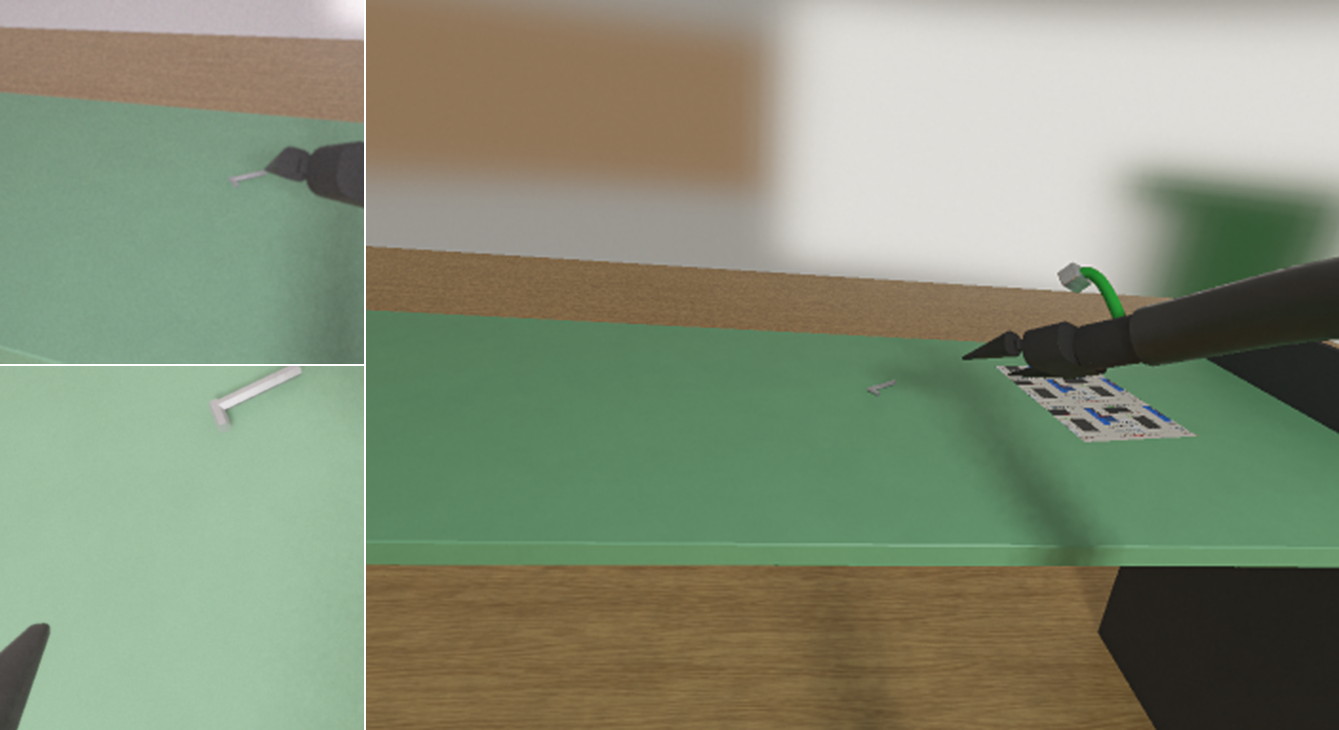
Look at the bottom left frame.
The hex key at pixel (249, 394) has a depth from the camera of thirty-seven centimetres.
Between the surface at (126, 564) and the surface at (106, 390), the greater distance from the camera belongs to the surface at (106, 390).
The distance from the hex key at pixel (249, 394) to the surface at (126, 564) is fourteen centimetres.
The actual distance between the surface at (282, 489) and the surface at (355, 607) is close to eight centimetres.
